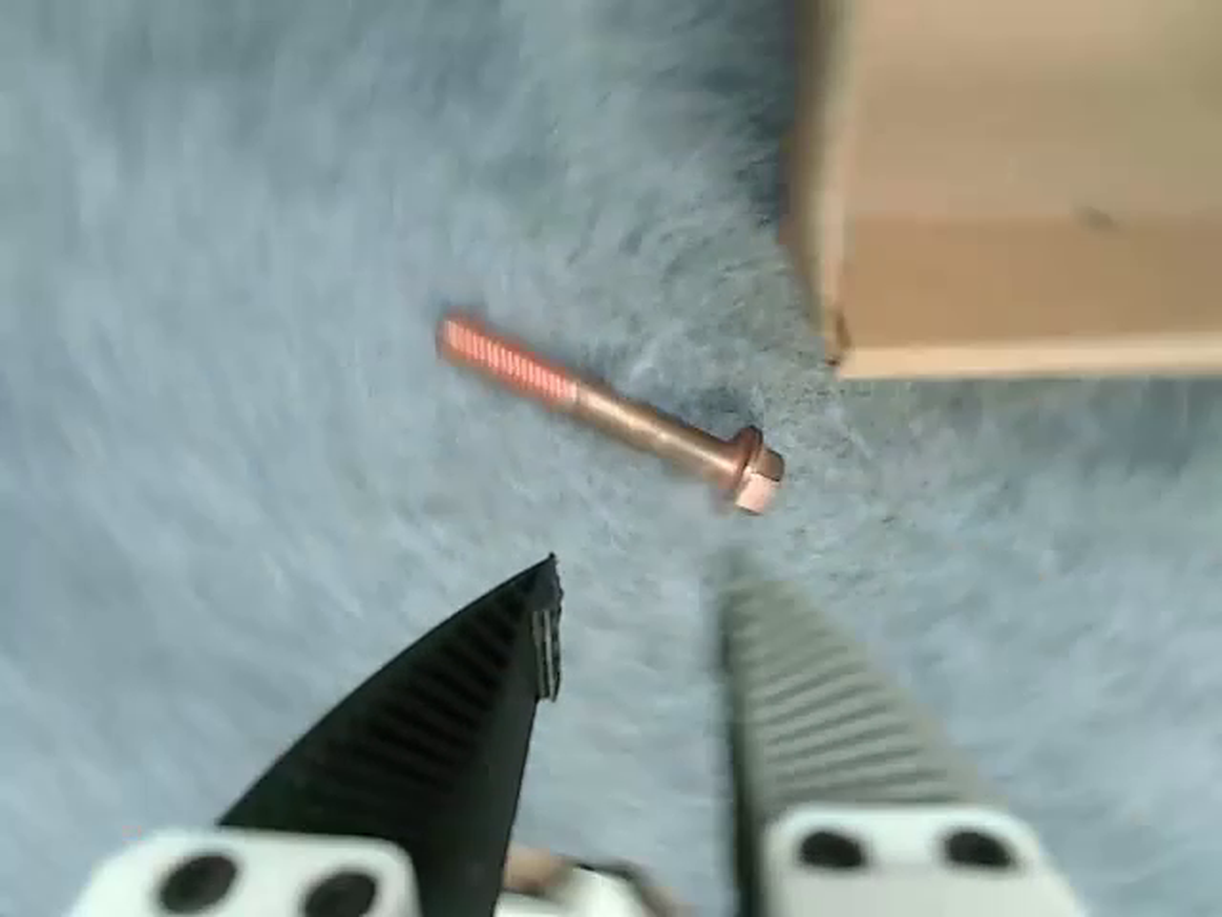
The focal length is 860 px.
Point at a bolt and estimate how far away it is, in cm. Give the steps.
Pixel: (602, 407)
Edge pixels: (446, 315), (779, 486)
Apparent size = √((779 − 446)² + (486 − 315)²) = 374 px
True size ≈ 8.0 cm
Distance from the camera = focal length × true size / apparent size = 860 × 8.0 / 374 = 18.4 cm
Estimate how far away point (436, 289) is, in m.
0.173
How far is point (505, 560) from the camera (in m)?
0.209
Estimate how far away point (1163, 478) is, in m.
0.182
